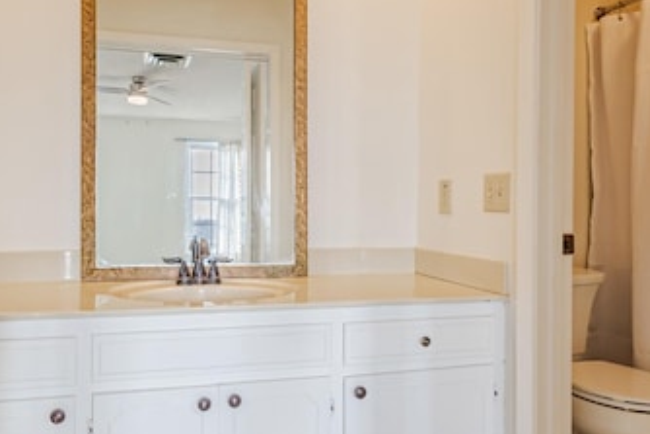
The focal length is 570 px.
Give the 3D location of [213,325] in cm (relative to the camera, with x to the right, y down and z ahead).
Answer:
(-30, 29, 149)

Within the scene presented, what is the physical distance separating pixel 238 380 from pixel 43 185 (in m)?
0.95

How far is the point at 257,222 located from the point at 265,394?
0.71 meters

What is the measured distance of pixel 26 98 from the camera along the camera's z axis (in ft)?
5.93

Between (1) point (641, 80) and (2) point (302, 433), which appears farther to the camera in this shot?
(1) point (641, 80)

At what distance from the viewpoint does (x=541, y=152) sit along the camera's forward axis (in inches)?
65.2

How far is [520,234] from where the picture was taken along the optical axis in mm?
1703

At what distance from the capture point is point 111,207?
6.22 feet

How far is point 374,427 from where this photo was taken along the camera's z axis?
1.67 m

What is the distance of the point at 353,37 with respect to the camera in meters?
2.20

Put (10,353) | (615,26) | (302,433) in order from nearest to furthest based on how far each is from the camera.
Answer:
(10,353), (302,433), (615,26)

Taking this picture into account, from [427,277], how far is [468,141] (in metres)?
0.53

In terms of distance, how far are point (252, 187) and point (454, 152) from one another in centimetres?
73

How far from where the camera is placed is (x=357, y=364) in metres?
1.65

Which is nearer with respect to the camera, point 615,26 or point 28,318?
point 28,318

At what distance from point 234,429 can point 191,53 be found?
4.07 feet

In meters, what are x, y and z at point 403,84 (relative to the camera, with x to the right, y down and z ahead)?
(0.30, -0.52, 2.27)

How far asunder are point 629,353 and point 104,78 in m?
2.39

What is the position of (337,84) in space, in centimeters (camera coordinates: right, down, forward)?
(4, -50, 218)

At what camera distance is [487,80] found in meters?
1.87

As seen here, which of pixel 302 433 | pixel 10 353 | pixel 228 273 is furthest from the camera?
pixel 228 273

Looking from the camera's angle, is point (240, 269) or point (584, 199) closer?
point (240, 269)

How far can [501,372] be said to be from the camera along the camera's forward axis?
180cm
